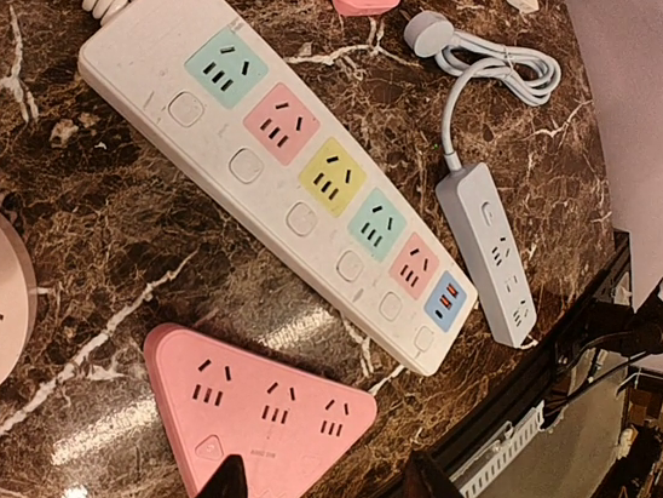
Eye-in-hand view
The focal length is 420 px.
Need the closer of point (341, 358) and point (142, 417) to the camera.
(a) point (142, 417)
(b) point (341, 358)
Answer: (a)
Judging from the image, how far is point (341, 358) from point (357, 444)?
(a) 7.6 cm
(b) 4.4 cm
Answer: (a)
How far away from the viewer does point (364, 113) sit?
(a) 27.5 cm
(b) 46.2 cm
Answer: (a)
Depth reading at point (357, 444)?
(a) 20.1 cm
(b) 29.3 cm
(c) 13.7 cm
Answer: (b)
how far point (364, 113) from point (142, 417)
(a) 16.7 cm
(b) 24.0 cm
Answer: (b)
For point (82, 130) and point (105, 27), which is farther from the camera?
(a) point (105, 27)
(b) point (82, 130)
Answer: (b)
